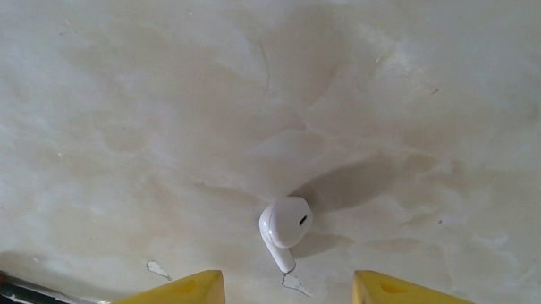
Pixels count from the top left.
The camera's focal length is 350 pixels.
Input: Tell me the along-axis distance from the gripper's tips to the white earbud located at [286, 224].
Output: 1.9cm more.
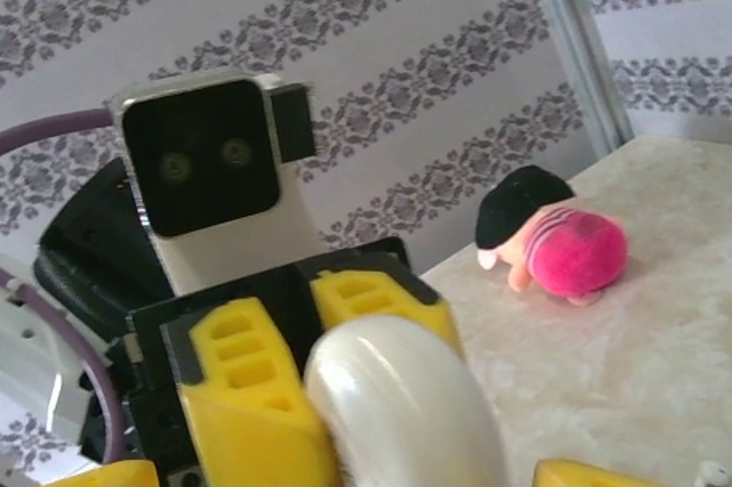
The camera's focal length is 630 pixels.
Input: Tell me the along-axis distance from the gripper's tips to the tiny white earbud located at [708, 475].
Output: 21.2cm more.
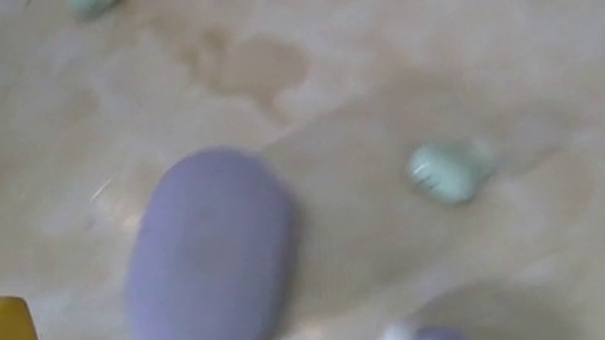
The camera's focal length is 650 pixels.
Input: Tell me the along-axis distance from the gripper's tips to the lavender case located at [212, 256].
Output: 6.8cm more.
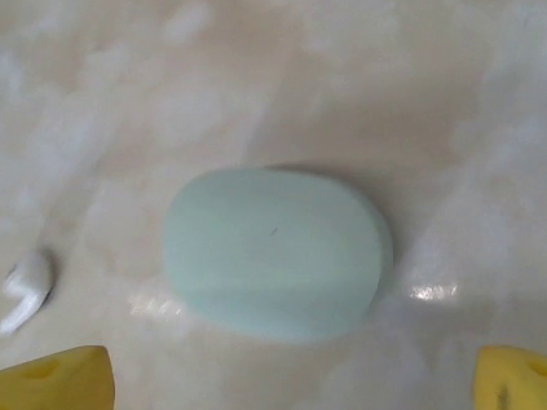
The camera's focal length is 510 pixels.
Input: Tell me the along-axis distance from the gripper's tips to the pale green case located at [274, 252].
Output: 3.2cm more.
